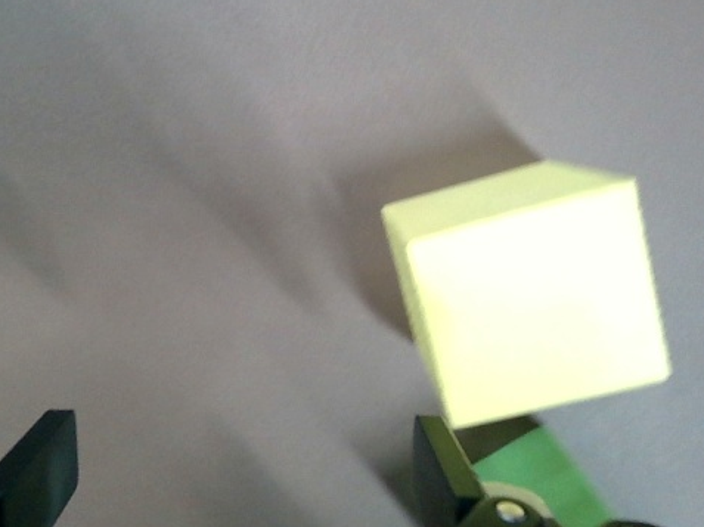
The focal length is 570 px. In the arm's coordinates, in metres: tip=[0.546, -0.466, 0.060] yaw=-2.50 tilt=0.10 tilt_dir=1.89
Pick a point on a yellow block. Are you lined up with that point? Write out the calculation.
Yellow block: at (524, 269)
Spot straight below the gripper: (261, 353)
Offset right in the picture ≈ 0.079 m
Offset up in the picture ≈ 0.050 m
Picture right, in the arm's axes = (cos(yaw), sin(yaw)) = (cos(-2.50), sin(-2.50)) = (-0.801, -0.598)
Picture up, in the arm's axes = (-sin(yaw), cos(yaw)) = (0.598, -0.801)
Move = offset right × picture right + offset up × picture up = 0.079 × (-0.801, -0.598) + 0.050 × (0.598, -0.801) = (-0.033, -0.087) m
Goal = tip + move = (0.546, -0.466) + (-0.033, -0.087) = (0.513, -0.553) m
Length of the move = √((-0.033)² + (-0.087)²) = 0.093 m
Lined up (within 0.02 m)? 0.093 ≥ 0.02, so no
